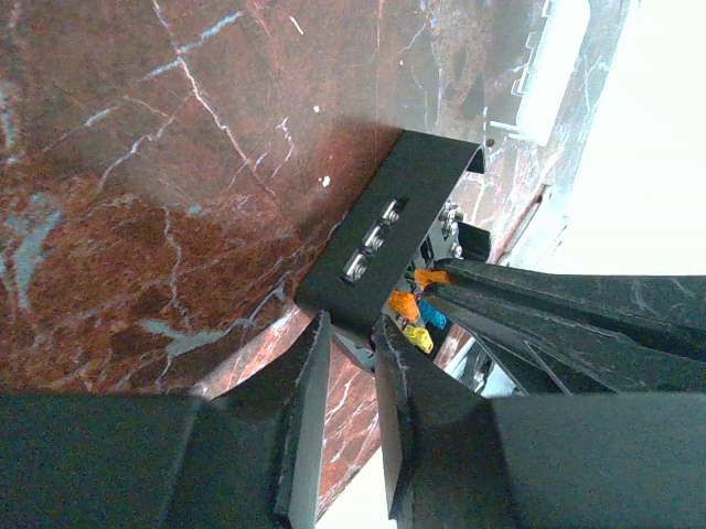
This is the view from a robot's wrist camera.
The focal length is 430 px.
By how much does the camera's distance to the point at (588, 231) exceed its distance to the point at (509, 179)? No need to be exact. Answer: 35 centimeters.
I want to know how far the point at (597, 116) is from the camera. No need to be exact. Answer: Approximately 57 centimeters.
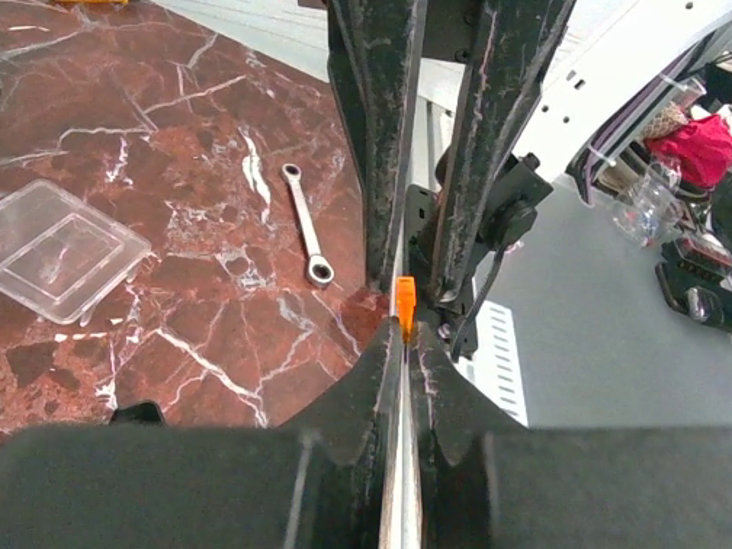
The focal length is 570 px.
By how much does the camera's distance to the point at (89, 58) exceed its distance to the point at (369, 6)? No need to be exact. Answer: 40 centimeters.
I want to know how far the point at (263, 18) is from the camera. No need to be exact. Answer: Approximately 64 centimeters.
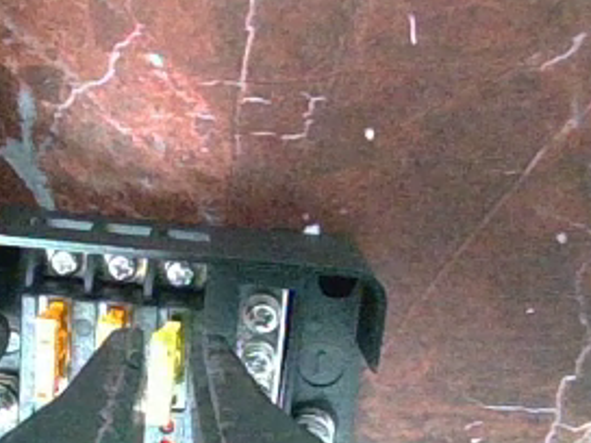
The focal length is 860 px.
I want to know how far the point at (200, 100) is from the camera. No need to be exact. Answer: Approximately 19 centimeters.
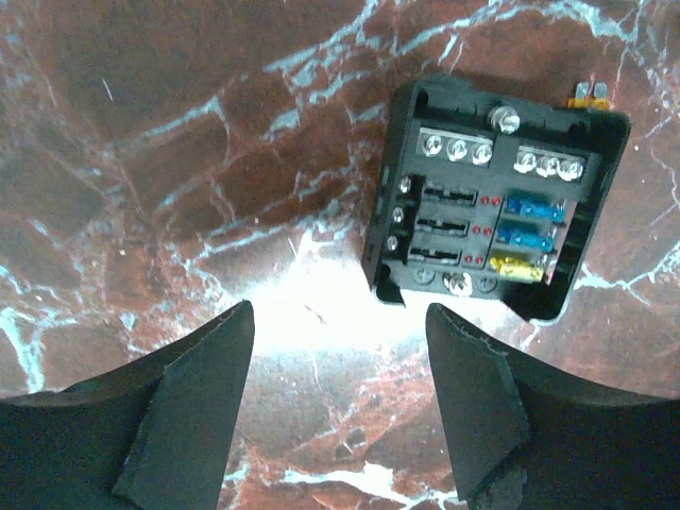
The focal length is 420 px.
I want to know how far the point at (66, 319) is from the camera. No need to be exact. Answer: Approximately 18 centimeters.
